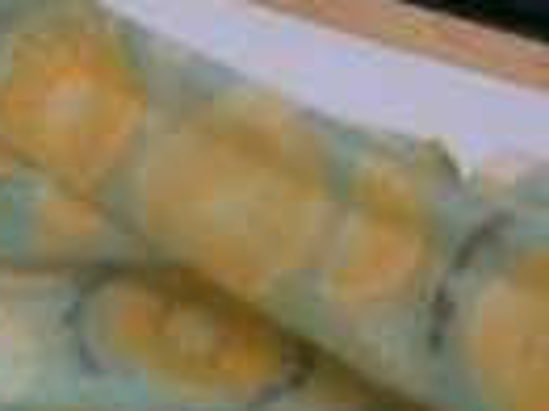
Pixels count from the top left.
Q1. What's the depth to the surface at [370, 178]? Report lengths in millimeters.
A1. 198mm

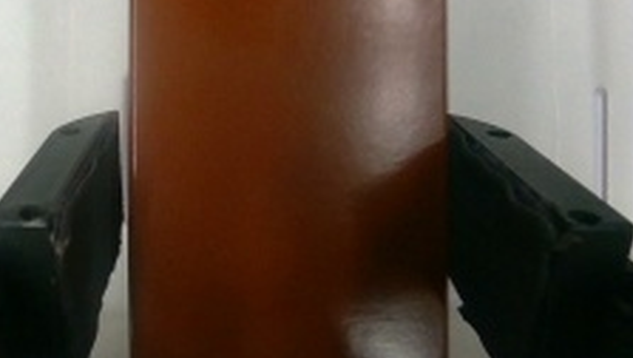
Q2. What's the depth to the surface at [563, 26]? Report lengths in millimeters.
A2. 166mm

